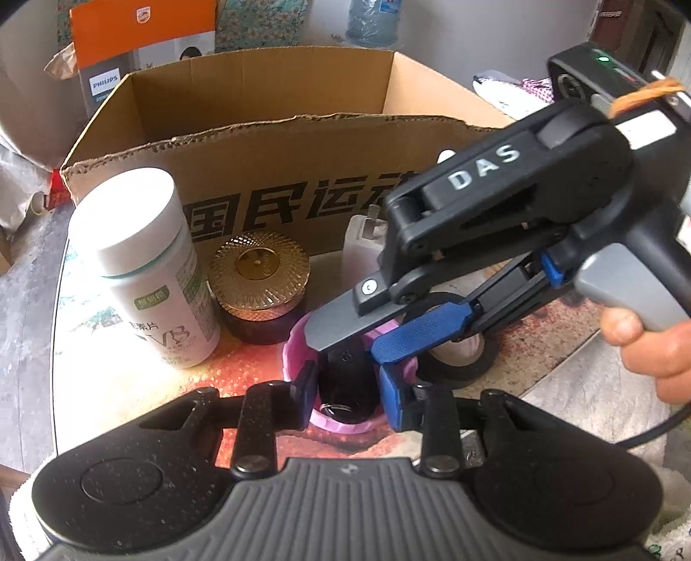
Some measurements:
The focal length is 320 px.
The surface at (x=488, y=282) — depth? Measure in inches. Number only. 6.2
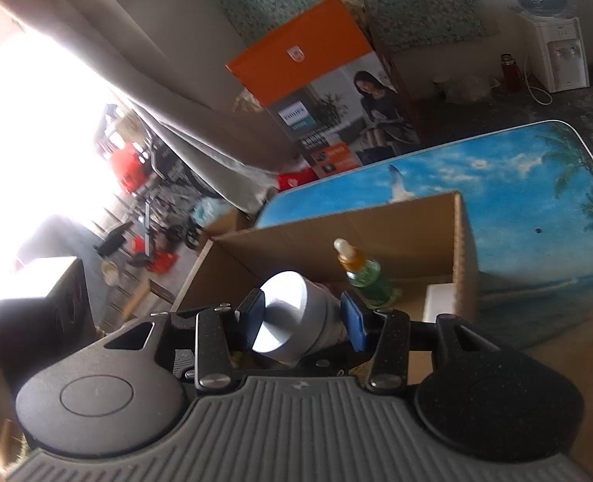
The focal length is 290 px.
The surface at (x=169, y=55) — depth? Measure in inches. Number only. 41.1
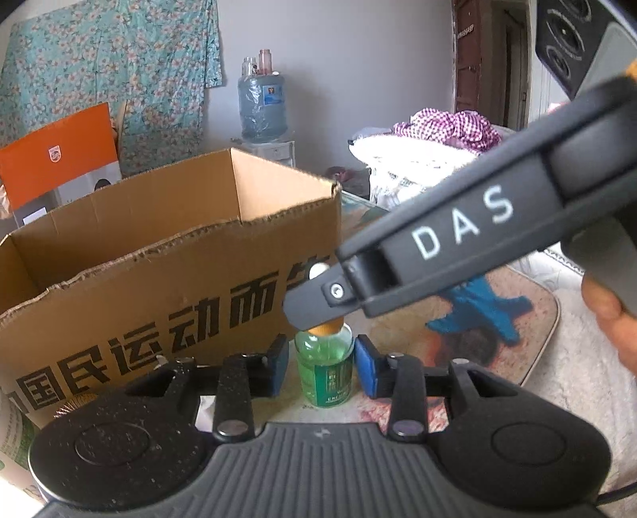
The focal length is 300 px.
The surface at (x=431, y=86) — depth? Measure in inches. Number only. 88.6
